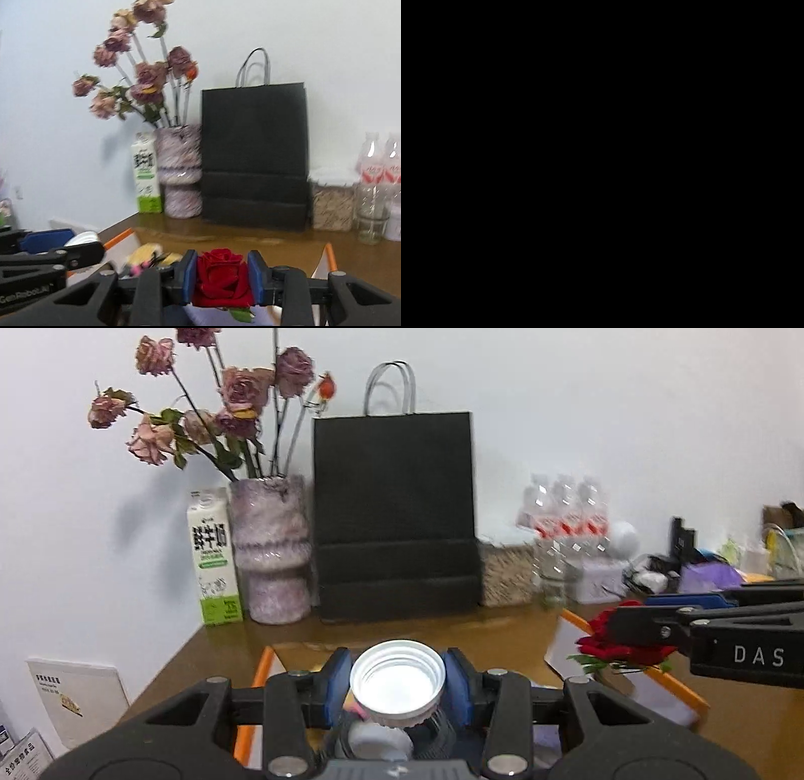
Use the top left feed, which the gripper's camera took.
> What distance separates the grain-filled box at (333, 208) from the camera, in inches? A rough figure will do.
Roughly 20 in from the viewpoint.
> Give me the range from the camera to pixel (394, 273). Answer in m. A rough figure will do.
Looks like 0.32 m.
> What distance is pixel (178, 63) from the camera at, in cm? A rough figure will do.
That's 55 cm.
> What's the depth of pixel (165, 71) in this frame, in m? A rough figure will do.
The depth is 0.57 m.
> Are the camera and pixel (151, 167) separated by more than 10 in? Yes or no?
Yes.
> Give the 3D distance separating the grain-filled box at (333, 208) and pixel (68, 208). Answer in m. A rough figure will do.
approx 1.12 m
